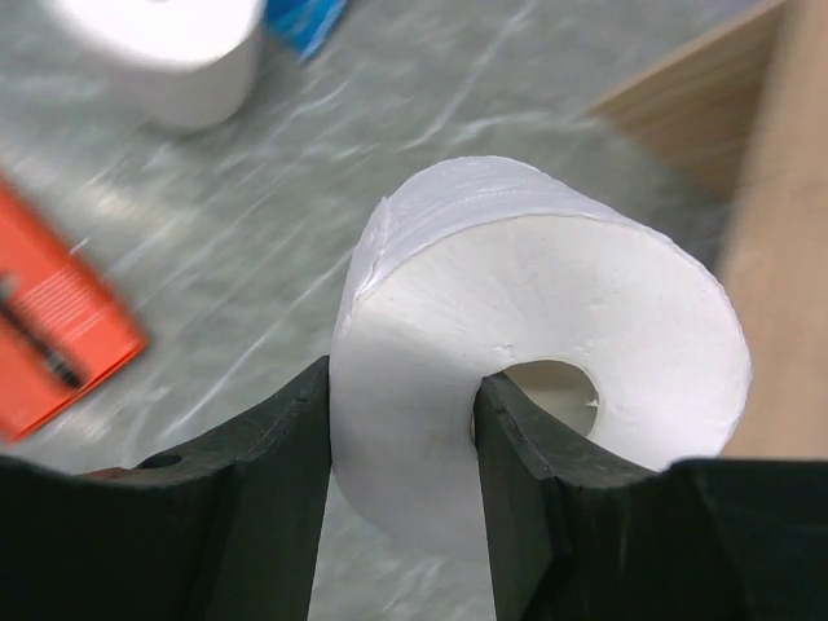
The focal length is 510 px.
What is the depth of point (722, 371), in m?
0.131
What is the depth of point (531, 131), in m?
0.471
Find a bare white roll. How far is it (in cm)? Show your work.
Pixel: (569, 296)
Endpoints: (330, 421), (691, 257)
Size in pixels = sqrt((691 - 330)**2 + (421 - 257)**2) = 397 px
Physical size ~ 9.6 cm
Distance from the camera = focal length * physical size / size in pixels = 510 * 9.6 / 397 = 12.3 cm
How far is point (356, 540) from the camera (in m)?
0.407
